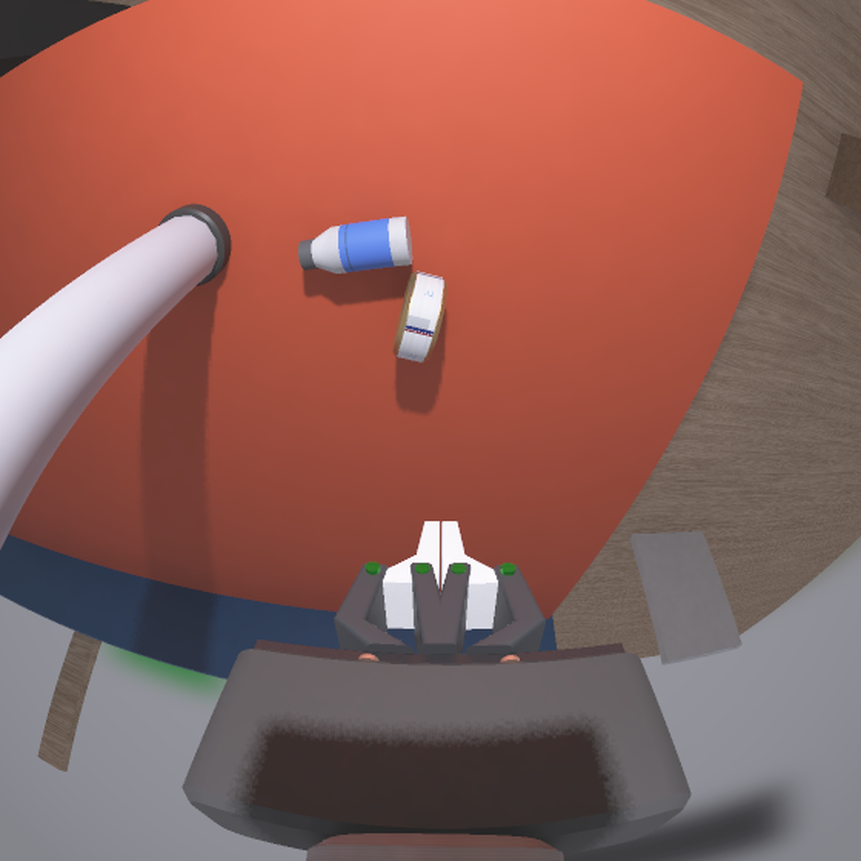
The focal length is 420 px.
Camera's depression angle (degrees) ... 47
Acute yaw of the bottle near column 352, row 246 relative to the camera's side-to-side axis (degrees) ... 6
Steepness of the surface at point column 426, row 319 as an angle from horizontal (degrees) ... 27
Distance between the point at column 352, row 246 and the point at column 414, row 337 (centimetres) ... 10
